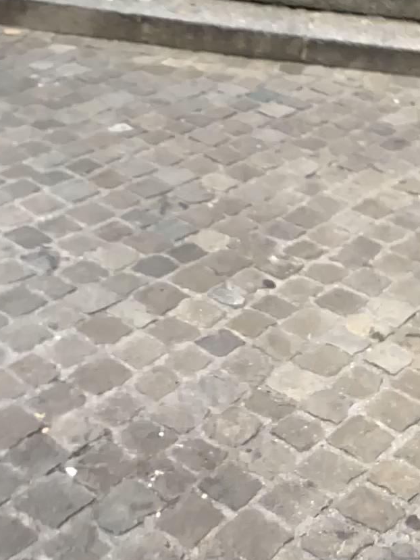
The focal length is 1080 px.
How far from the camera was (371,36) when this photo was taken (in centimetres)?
368

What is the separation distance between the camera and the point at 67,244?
2517mm

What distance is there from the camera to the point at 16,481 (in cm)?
183

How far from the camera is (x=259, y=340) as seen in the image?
2226 mm

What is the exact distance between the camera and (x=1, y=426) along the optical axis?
1949 millimetres

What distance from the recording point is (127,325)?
7.39 feet

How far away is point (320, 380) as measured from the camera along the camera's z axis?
6.95 feet

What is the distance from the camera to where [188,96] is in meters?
3.32

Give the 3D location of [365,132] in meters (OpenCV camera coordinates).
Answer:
(0.46, -0.43, 3.15)

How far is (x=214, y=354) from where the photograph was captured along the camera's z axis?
2.18 m

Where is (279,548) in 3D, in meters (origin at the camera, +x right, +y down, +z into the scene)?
(0.11, 0.41, 1.73)

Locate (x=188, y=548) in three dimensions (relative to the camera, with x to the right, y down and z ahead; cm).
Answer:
(-3, 41, 172)
